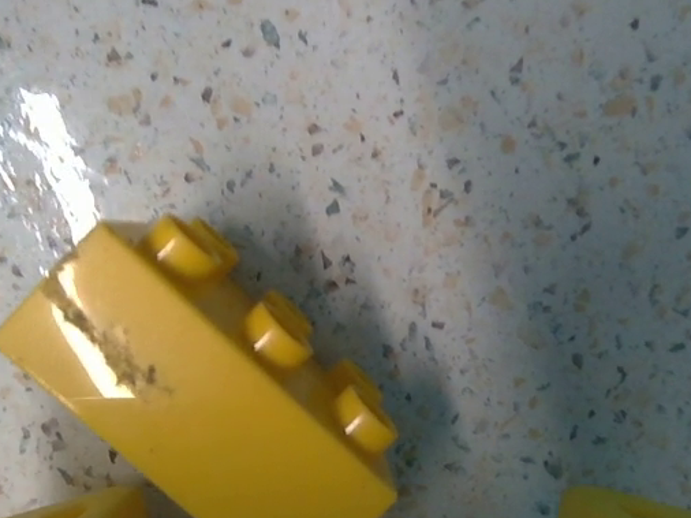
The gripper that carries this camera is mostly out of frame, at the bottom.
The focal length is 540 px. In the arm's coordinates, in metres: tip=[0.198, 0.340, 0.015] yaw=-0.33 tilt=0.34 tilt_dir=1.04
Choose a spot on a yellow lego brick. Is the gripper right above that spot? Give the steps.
Yellow lego brick: at (204, 403)
Spot straight below the gripper: (347, 499)
Error right in the picture ≈ -0.018 m
Error up in the picture ≈ 0.029 m
Picture right, in the arm's axes = (cos(yaw), sin(yaw)) = (cos(-0.33), sin(-0.33)) = (0.946, -0.324)
Picture up, in the arm's axes = (-sin(yaw), cos(yaw)) = (0.324, 0.946)
Move = error right × picture right + error up × picture up = -0.018 × (0.946, -0.324) + 0.029 × (0.324, 0.946) = (-0.008, 0.033) m
New position = tip + move = (0.198, 0.340) + (-0.008, 0.033) = (0.190, 0.373) m
Distance to move = √((-0.008)² + 0.033²) = 0.034 m
Lined up (within 0.02 m)? 0.034 ≥ 0.02, so no
